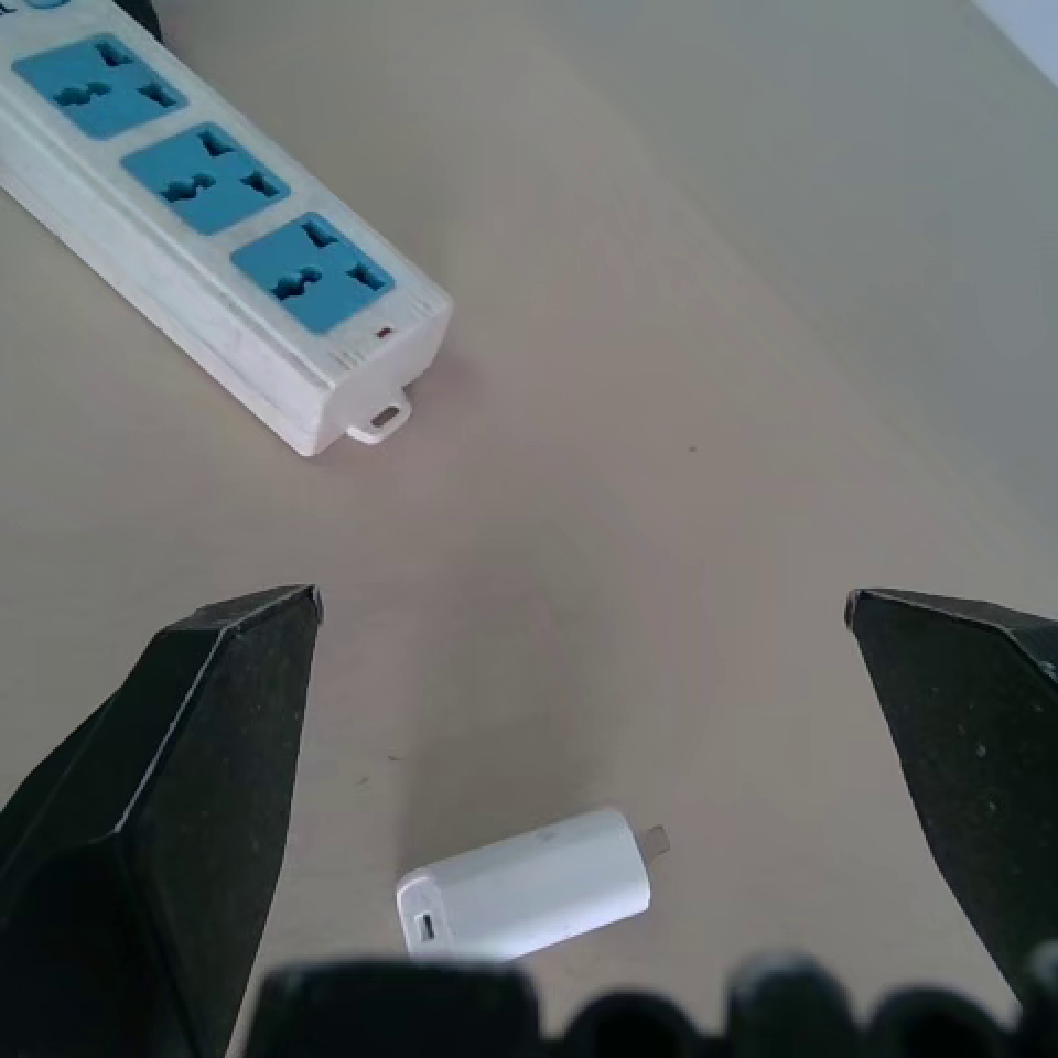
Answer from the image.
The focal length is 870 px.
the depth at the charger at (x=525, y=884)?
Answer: It's roughly 0.180 meters from the lens.
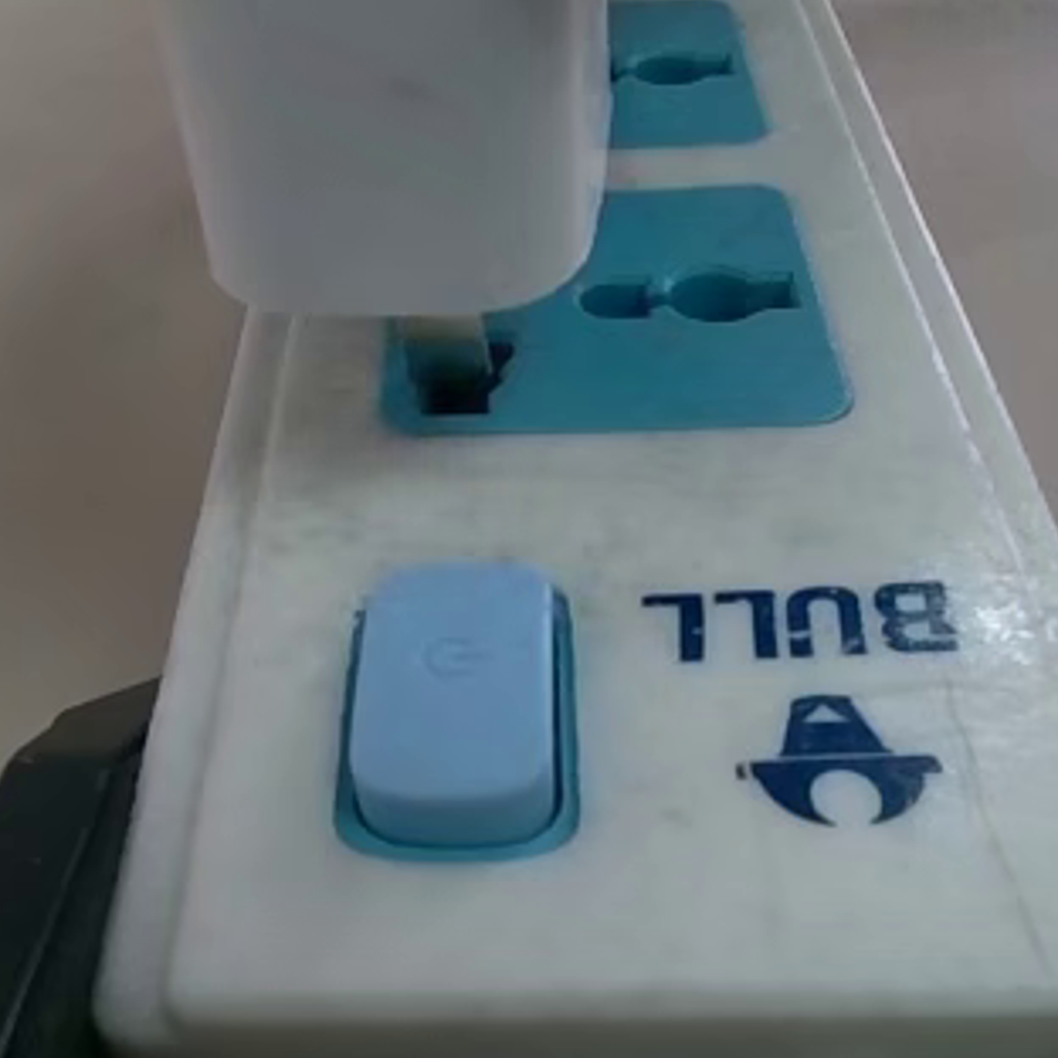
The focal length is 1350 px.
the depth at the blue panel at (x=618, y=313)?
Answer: It's roughly 0.103 meters from the lens.
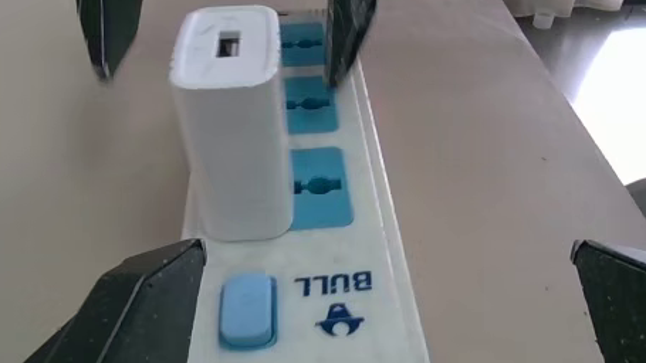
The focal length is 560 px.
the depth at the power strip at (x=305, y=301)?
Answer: It's roughly 0.133 meters from the lens.
